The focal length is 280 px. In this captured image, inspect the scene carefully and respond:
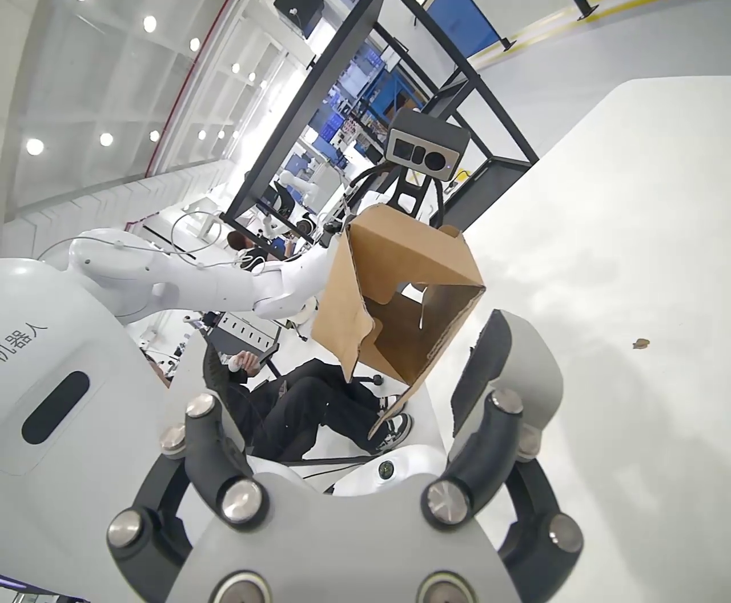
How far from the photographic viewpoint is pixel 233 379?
1.003m

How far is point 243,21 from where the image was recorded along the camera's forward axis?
13.055 ft

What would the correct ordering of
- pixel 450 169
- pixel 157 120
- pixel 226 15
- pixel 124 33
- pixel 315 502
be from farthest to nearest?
1. pixel 157 120
2. pixel 226 15
3. pixel 124 33
4. pixel 450 169
5. pixel 315 502

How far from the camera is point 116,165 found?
3993 mm

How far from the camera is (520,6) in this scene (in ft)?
7.308

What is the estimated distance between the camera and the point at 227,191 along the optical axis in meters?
4.905

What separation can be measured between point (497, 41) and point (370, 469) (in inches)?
166.02

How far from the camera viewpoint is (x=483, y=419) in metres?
0.075

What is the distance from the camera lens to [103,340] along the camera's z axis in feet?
0.894

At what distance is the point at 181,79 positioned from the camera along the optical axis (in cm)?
408.1

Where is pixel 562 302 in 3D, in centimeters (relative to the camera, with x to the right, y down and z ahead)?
(25.7, 0.7, 34.0)

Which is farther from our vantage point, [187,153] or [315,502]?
[187,153]

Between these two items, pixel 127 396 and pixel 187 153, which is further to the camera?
pixel 187 153

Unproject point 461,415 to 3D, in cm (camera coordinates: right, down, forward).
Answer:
(3.2, 3.7, 8.6)

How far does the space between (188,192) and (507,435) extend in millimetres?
5656

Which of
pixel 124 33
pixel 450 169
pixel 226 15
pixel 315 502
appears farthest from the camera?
pixel 226 15

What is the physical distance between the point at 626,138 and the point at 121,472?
2.516 ft

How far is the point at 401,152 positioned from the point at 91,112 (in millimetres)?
4875

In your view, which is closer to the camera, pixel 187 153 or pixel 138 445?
pixel 138 445

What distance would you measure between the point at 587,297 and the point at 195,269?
1.833ft

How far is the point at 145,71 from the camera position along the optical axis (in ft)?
11.302

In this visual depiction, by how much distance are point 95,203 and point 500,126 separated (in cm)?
441.8

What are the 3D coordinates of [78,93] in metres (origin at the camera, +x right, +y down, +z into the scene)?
(-3.149, -2.322, 2.799)
